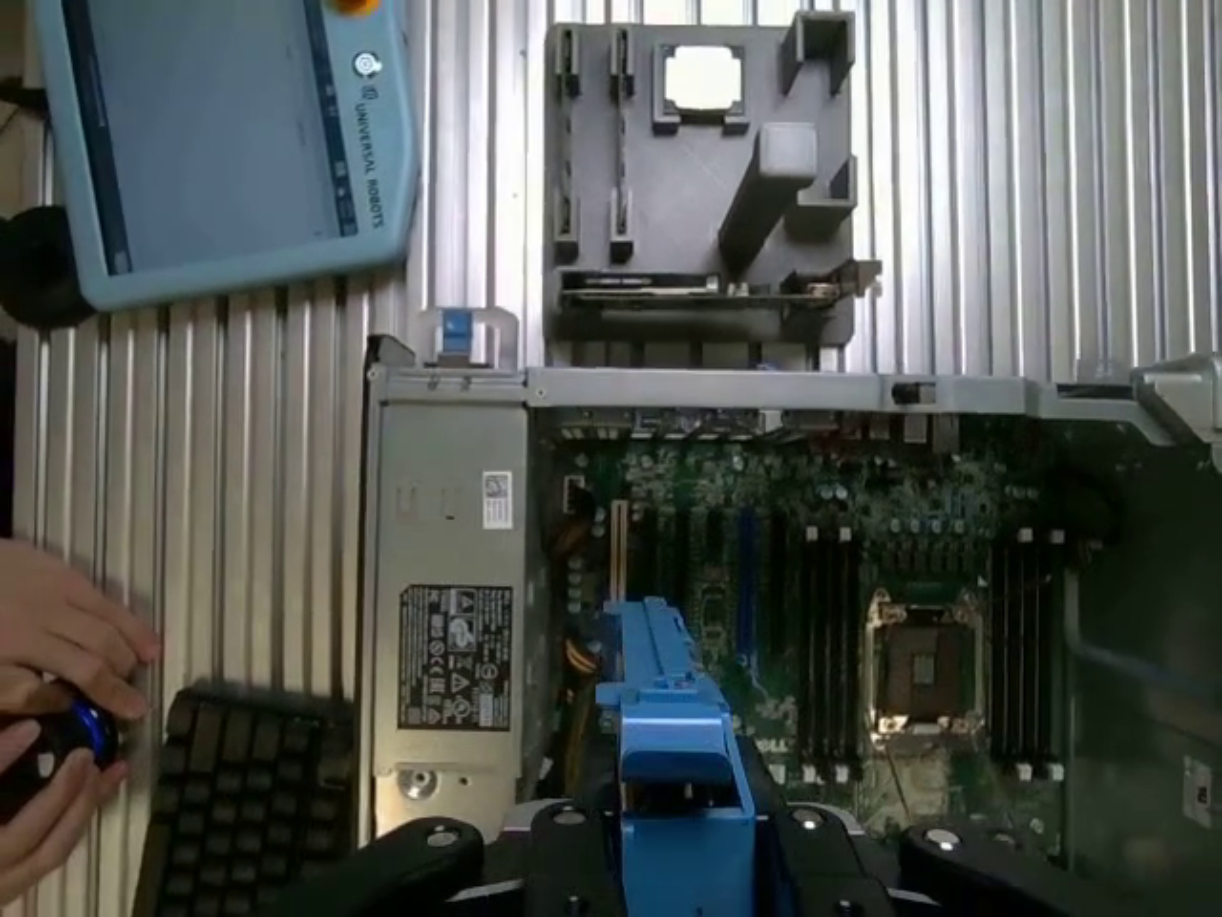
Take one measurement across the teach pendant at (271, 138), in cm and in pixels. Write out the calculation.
True size: about 23.0 cm
Edges: (57, 156), (411, 127)
Size in pixels = sqrt((411 - 57)^2 + (156 - 127)^2) = 355 px
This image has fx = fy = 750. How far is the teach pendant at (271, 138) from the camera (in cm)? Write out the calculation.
Distance from the camera = focal length * true size / size in pixels = 750 * 23.0 / 355 = 48.6 cm
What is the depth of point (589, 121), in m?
0.499
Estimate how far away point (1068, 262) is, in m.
0.507
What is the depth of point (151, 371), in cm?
50.3
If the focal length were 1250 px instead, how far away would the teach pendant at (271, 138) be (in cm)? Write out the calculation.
Distance from the camera = focal length * true size / size in pixels = 1250 * 23.0 / 355 = 81.0 cm
